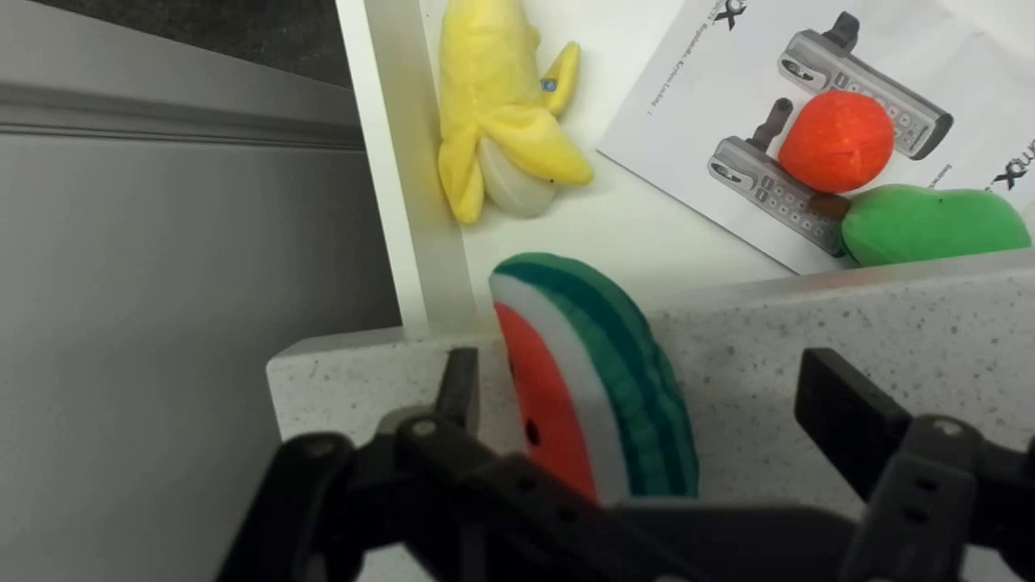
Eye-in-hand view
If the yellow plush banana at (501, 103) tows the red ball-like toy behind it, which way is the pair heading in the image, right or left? left
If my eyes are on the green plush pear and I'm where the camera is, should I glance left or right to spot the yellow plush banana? left
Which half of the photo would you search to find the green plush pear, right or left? right
